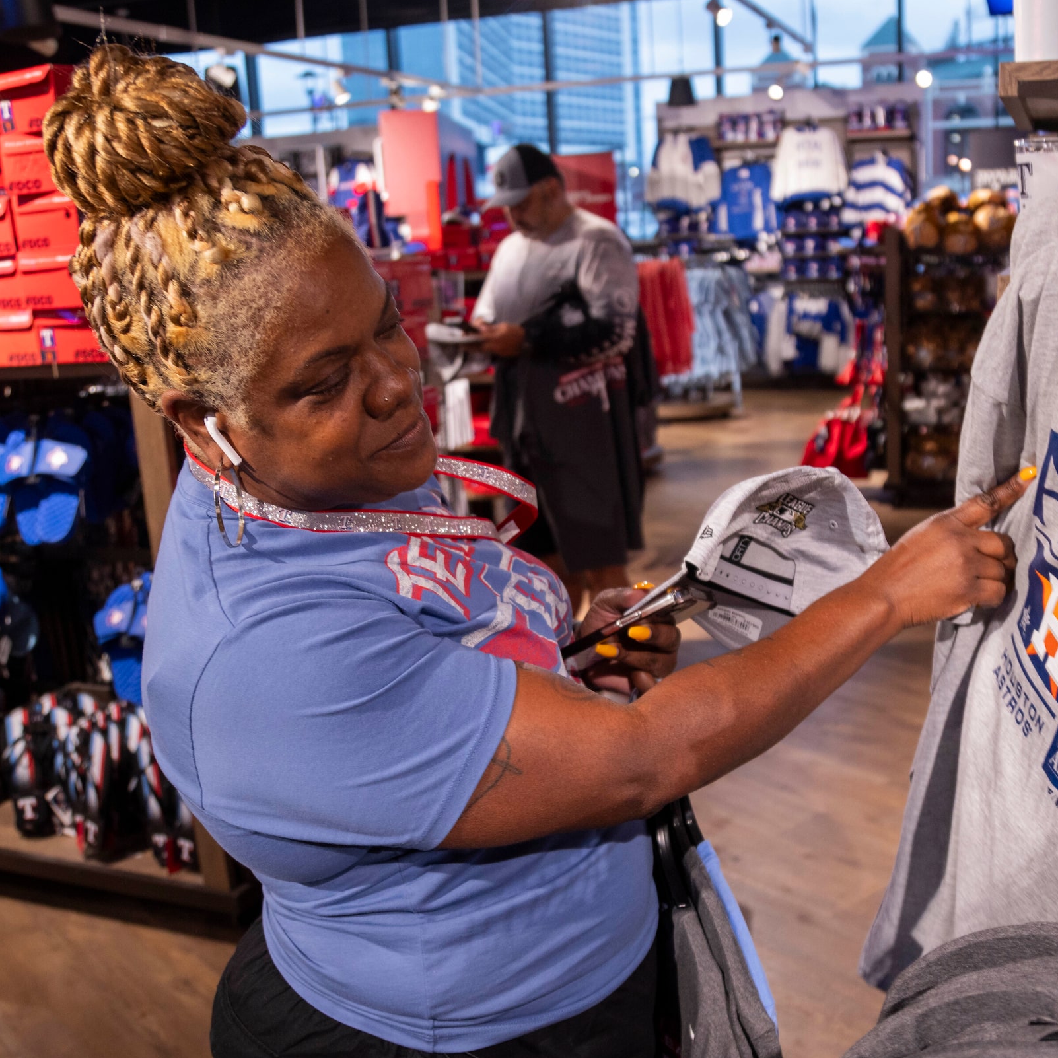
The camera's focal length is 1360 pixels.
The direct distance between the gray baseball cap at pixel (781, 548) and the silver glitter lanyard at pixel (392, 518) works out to 0.335 metres.
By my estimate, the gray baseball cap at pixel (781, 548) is 1.181 metres from the camera.
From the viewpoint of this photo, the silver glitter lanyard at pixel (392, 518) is 1.042 metres away.
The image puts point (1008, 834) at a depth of 1.106 metres.
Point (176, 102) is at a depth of 0.940 metres.
